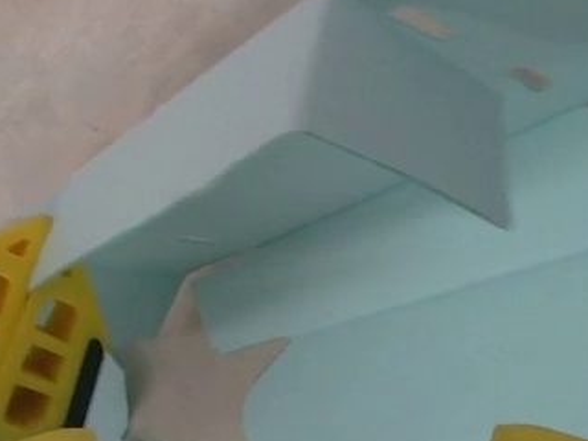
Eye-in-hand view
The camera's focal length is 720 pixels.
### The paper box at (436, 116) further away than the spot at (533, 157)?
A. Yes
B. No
B

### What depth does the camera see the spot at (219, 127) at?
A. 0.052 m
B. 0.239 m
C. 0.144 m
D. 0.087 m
C

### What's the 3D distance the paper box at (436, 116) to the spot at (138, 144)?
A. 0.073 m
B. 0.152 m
A

